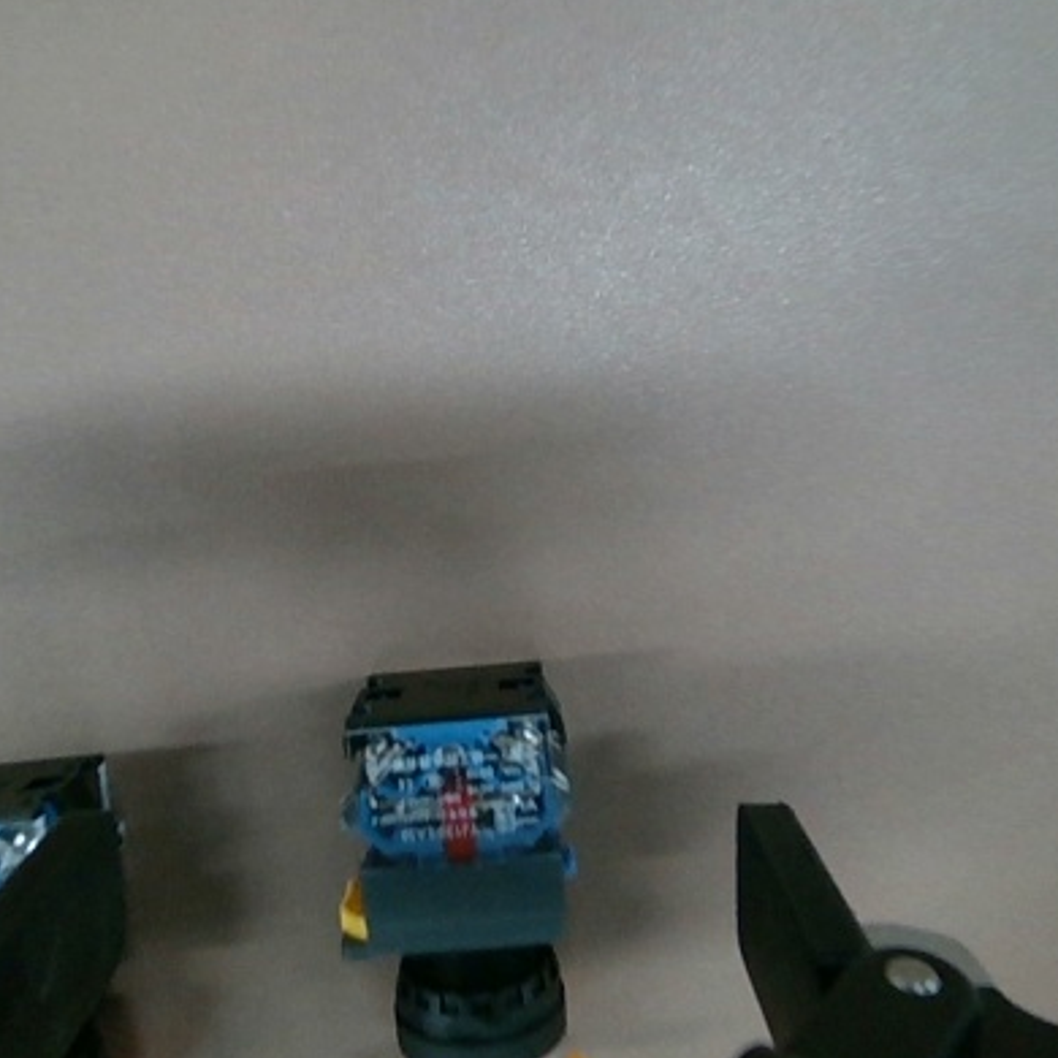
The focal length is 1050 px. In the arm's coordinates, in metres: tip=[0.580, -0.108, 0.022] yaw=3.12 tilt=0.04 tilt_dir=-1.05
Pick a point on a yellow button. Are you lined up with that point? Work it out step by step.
Yellow button: pixel (354, 910)
Spot straight below the gripper: (432, 800)
Offset right in the image: about -0.014 m
Offset up in the image: about -0.021 m
Image right, in the arm's axes = (cos(yaw), sin(yaw)) = (cos(3.12), sin(3.12)) = (-1.000, 0.022)
Image up, in the arm's axes = (-sin(yaw), cos(yaw)) = (-0.022, -1.000)
Move = offset right * image right + offset up * image up = -0.014 * (-1.000, 0.022) + (-0.021) * (-0.022, -1.000) = (0.014, 0.021) m
New position = tip + move = (0.580, -0.108) + (0.014, 0.021) = (0.594, -0.087) m
Distance to move = sqrt(0.014^2 + 0.021^2) = 0.025 m
Lined up (within 0.02 m)? 0.025 >= 0.02, so no
